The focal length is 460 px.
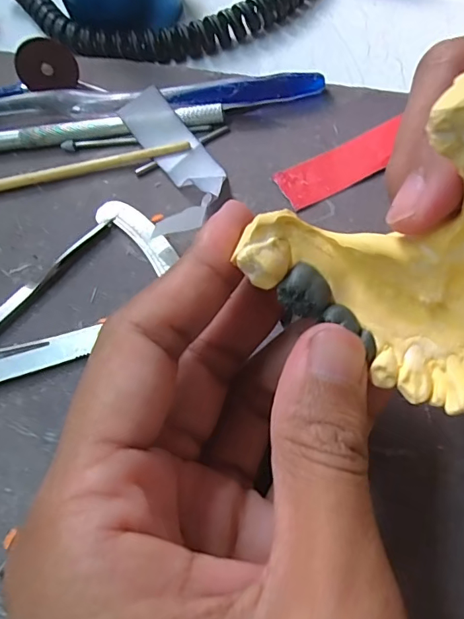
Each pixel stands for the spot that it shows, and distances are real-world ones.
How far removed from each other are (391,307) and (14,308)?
0.438 feet

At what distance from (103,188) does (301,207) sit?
0.269ft

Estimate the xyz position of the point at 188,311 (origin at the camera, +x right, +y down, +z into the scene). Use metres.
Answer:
(-0.009, 0.000, 0.103)

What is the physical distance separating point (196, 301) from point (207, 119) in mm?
122

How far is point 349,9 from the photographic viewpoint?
8.87 inches

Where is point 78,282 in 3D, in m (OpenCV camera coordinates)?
(-0.056, -0.010, 0.177)

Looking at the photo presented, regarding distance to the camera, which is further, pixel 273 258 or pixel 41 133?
pixel 41 133

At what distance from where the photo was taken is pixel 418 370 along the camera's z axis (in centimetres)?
10.0

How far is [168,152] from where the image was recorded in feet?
0.63

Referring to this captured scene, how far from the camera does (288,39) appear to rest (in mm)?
222

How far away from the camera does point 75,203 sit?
0.19 metres

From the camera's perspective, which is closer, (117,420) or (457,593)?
(117,420)

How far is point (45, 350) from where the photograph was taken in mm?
163

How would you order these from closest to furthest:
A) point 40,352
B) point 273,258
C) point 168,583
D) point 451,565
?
point 168,583
point 273,258
point 451,565
point 40,352

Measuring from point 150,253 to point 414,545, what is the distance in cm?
12.6

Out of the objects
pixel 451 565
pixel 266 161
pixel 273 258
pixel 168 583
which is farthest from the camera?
pixel 266 161

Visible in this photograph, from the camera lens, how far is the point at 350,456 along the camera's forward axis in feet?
0.29

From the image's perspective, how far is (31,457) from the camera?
152 mm

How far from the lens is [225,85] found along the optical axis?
7.65 inches

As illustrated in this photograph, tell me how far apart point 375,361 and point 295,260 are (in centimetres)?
2.9

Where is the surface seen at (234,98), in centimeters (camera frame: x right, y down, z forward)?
(0.1, -9.2, 19.7)

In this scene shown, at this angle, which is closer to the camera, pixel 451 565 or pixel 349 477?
pixel 349 477
